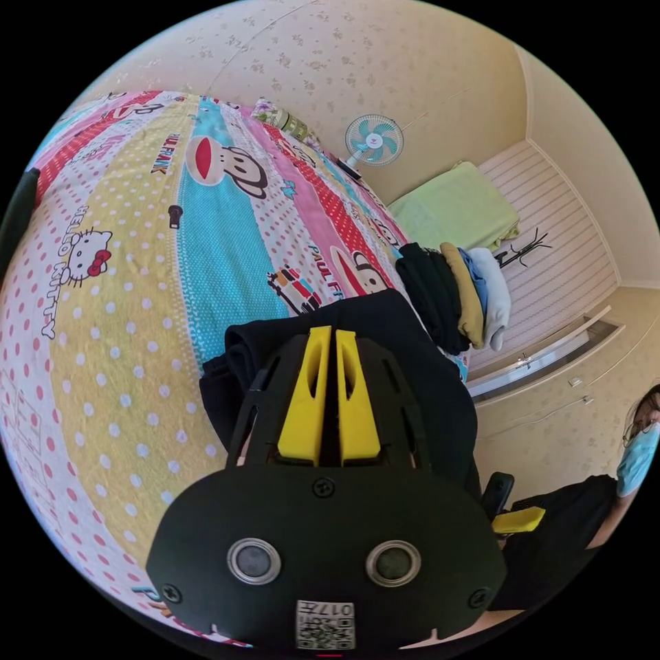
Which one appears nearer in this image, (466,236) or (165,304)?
(165,304)

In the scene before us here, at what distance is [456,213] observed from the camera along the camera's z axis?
1661 mm

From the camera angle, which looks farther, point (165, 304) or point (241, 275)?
point (241, 275)

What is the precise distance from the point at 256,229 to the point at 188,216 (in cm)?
10.1

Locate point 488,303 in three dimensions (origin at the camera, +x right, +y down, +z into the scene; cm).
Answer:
(56.6, -12.1, 56.8)

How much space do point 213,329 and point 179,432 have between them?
0.09 metres

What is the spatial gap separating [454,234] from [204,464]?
249.5cm

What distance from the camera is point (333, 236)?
415 millimetres

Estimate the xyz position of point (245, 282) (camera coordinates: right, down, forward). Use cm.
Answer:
(-9.5, -5.8, 19.2)

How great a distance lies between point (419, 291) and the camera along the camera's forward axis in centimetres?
57.0

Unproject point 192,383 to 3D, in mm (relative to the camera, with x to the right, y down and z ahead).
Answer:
(-102, 34, 117)

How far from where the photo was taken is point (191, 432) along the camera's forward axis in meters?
0.10

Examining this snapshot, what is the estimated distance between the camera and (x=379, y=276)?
47.0 centimetres

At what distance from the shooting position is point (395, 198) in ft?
6.49

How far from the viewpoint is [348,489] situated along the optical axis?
0.148 feet

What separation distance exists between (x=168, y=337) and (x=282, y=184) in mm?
431

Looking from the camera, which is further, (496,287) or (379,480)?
(496,287)

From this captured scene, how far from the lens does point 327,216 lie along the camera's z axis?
445 mm

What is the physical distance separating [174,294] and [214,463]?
137 mm

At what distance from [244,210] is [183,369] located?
0.25 metres

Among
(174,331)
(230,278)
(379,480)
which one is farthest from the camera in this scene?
(230,278)

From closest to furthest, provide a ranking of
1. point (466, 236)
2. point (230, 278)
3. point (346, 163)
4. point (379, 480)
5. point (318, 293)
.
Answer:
point (379, 480) < point (230, 278) < point (318, 293) < point (346, 163) < point (466, 236)

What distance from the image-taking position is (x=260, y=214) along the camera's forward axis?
26.3 cm
